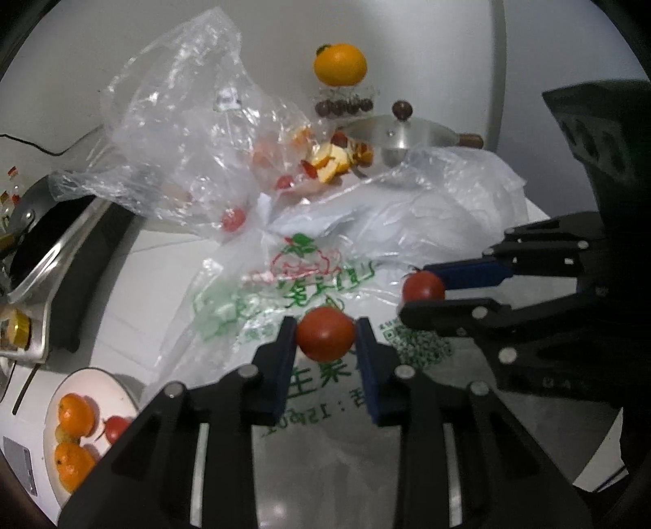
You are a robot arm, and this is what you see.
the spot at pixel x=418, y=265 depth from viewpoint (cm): 20.6
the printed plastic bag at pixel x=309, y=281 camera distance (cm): 20.9
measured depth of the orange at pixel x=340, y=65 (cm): 32.8
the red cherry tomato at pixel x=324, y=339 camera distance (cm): 10.9
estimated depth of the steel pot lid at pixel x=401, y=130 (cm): 28.3
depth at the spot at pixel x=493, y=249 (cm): 12.6
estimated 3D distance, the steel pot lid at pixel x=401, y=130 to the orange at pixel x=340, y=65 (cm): 18.5
